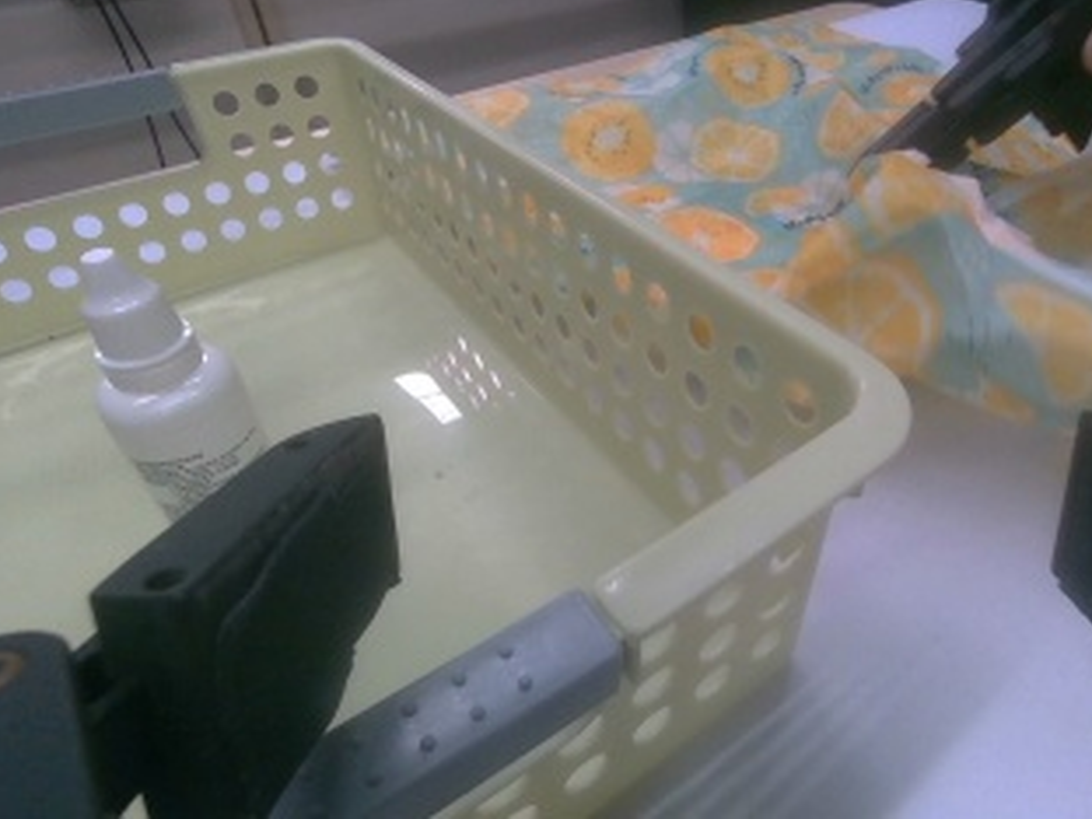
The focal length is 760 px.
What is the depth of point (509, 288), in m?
0.248
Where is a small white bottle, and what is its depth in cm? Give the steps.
Position in the image: (166, 397)
Edges: (100, 408), (197, 339)
Size in pixels = sqrt((197 - 100)^2 + (408 - 339)^2) = 119 px
True size: about 2.6 cm
Distance from the camera = focal length * true size / size in pixels = 760 * 2.6 / 119 = 16.6 cm
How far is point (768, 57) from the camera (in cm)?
42.0
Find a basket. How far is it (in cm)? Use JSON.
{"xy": [607, 278], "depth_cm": 19.2}
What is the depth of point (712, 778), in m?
0.164
